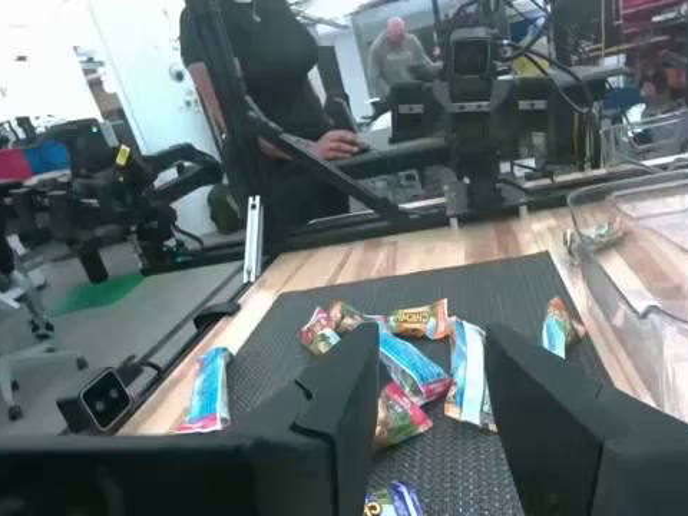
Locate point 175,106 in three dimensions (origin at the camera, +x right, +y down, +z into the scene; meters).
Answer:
(-1.227, -1.111, 3.550)

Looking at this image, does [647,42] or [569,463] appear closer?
[569,463]

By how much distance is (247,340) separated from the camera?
55.4cm

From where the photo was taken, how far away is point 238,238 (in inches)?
36.12

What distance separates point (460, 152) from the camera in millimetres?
696

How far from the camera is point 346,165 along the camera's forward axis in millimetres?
1237

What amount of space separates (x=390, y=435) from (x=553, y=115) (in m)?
0.42

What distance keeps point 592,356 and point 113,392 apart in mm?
426

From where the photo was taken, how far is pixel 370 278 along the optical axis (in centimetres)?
62.8

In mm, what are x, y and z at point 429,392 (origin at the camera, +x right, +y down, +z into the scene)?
(65, 102, 348)

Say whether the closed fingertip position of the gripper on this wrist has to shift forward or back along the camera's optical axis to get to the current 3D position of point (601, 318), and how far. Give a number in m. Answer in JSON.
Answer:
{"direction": "forward", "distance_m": 0.292}

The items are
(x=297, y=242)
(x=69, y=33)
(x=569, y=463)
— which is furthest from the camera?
(x=69, y=33)

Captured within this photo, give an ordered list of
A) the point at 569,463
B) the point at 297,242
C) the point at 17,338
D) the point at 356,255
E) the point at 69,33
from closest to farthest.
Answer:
the point at 569,463
the point at 356,255
the point at 297,242
the point at 17,338
the point at 69,33

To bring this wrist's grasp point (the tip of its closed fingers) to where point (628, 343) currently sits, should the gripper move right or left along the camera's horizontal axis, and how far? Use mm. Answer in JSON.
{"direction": "right", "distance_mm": 212}

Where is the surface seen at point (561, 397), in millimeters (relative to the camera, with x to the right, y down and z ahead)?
(33, 21, 67)

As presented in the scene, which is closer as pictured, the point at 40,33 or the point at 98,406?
the point at 98,406

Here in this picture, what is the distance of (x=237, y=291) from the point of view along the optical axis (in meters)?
0.71

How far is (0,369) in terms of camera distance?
104.40 inches

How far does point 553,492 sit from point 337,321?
1.368 feet

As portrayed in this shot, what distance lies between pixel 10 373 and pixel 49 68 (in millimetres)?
2031

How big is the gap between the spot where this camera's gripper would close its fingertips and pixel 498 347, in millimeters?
18

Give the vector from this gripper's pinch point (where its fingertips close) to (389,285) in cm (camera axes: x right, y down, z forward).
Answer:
(3.7, 1.6, 47.9)

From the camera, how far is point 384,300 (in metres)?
0.56

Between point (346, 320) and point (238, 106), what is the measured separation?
437 millimetres

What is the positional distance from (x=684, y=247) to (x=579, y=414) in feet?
1.78

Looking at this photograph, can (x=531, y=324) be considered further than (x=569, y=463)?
Yes

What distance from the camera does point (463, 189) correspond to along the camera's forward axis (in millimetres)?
761
